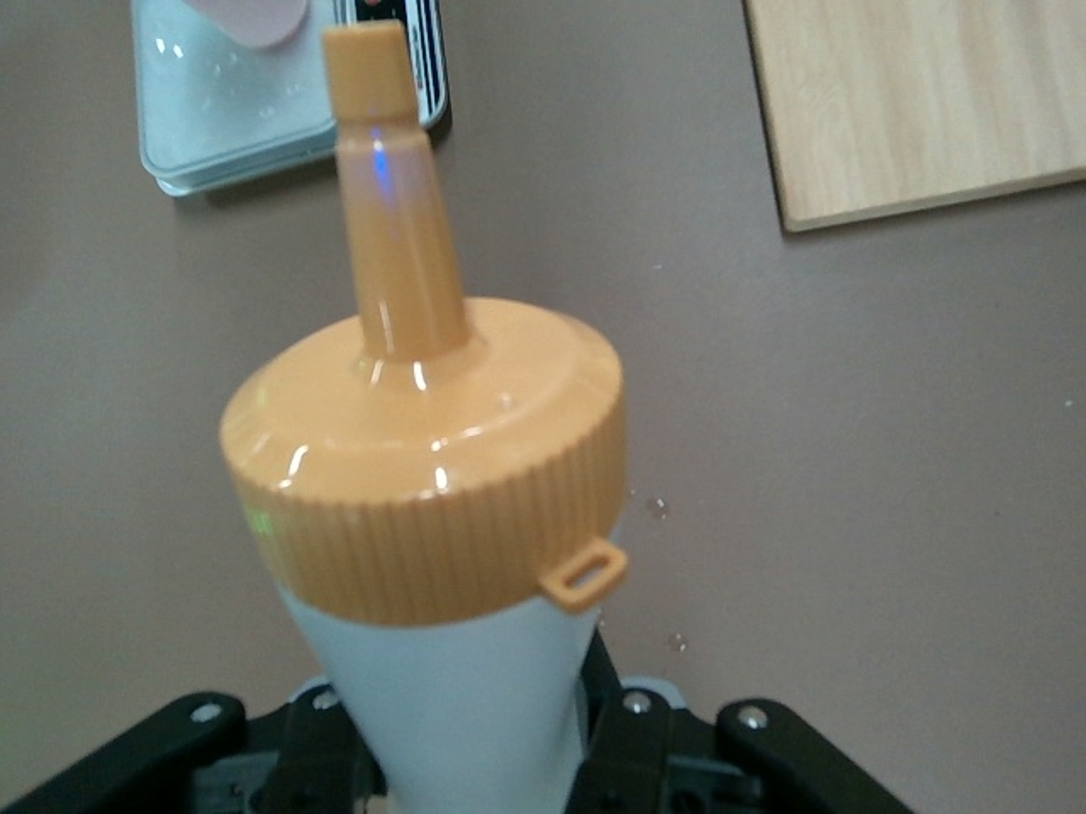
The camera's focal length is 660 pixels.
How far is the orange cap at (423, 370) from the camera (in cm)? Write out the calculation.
Real span ≈ 5.6 cm
Endpoints: (423, 133), (423, 623)
Apparent span = 623 - 133 = 490 px
Distance from the camera = focal length · real span / apparent span = 660 · 5.6 / 490 = 7.5 cm
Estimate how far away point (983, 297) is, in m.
0.32
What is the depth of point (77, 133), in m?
0.47
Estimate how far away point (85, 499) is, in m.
0.44
